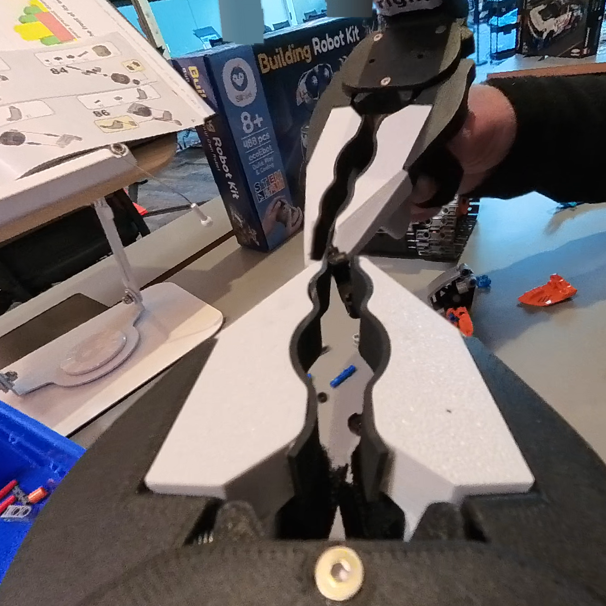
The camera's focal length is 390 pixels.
Could you estimate how far point column 390, row 39 is from the camera?
Approx. 22.8 centimetres.
Could you estimate how far point column 217, row 482 is from the camera?
Approx. 6.5 centimetres.
Could you estimate how far point column 533, row 88 is from the camera?
Approx. 25.1 centimetres.
Could you estimate how far point column 440, row 256 is from the camera?
Approx. 39.1 centimetres.
